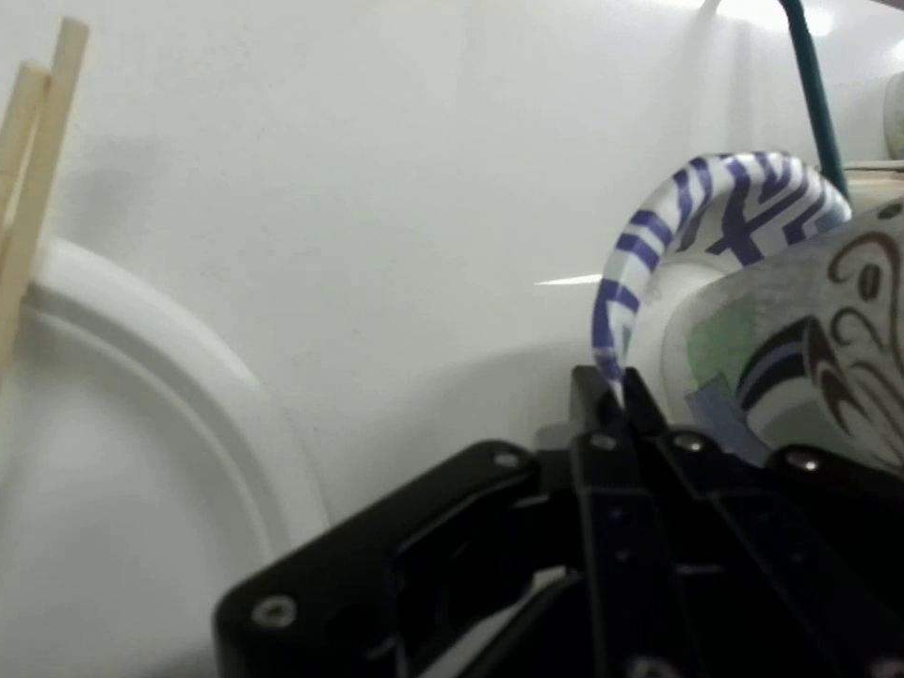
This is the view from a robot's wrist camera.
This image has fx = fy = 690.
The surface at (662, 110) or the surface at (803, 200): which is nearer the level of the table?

The surface at (662, 110).

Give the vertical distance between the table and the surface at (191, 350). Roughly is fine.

Around 17 mm.

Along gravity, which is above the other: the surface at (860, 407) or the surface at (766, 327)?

The surface at (860, 407).

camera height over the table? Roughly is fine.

Around 197 mm.

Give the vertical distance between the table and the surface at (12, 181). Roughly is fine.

Around 19 mm.

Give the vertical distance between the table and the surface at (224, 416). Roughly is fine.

Around 16 mm.

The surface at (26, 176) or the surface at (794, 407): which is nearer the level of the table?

The surface at (26, 176).

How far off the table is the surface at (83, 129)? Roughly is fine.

Around 0 mm.

